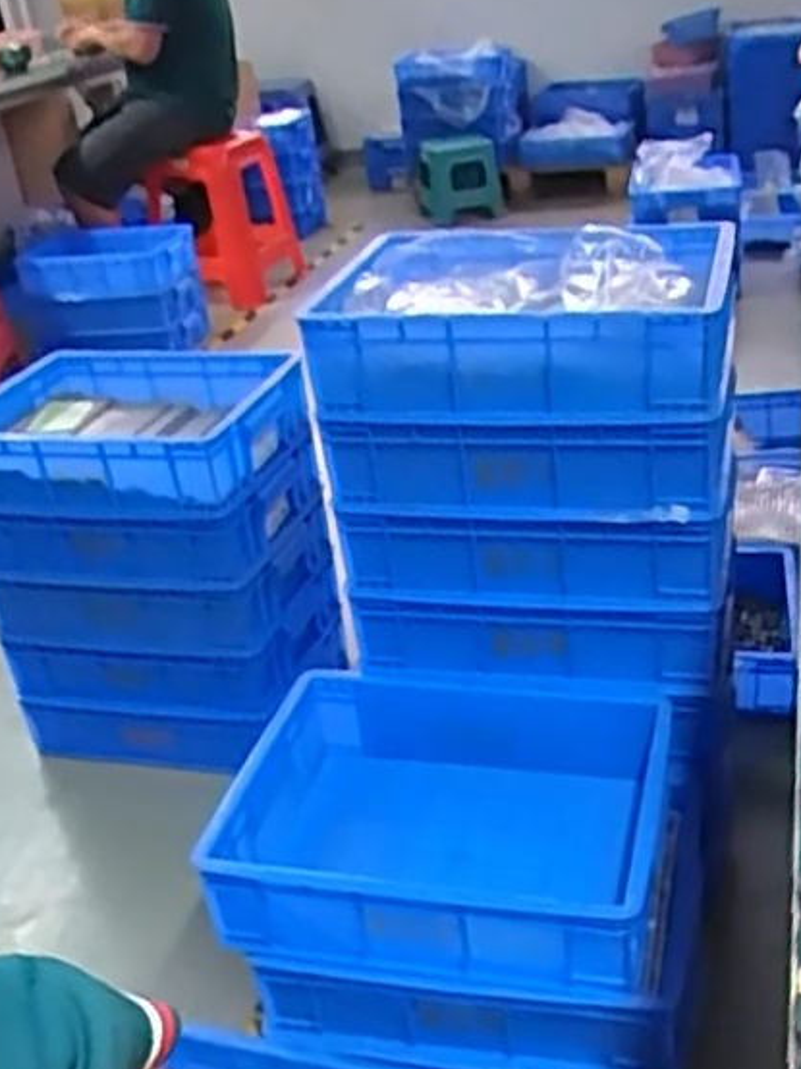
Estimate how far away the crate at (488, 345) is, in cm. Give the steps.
Endpoints: (297, 326), (734, 315)
Physical size ≈ 45.4 cm
Size in pixels = sqrt((734 - 297)^2 + (326 - 315)^2) = 437 px
Focal length ≈ 1200 px
Depth = focal length * physical size / size in pixels = 1200 * 45.4 / 437 = 124.7 cm
